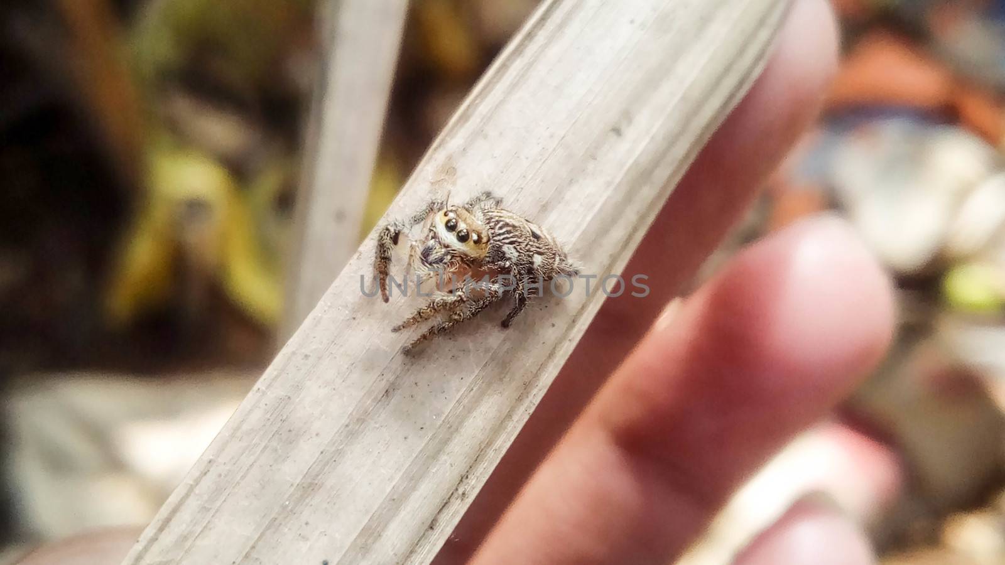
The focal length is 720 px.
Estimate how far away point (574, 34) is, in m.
0.07
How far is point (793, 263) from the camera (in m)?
0.10
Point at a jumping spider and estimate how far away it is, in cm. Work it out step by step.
Pixel: (472, 253)
Endpoints: (374, 265), (565, 253)
Apparent size = √((565 - 374)² + (265 - 253)²) = 191 px
Physical size ≈ 1.8 cm
Distance from the camera = focal length · physical size / apparent size = 720 · 1.8 / 191 = 6.8 cm
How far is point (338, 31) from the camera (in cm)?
9.0
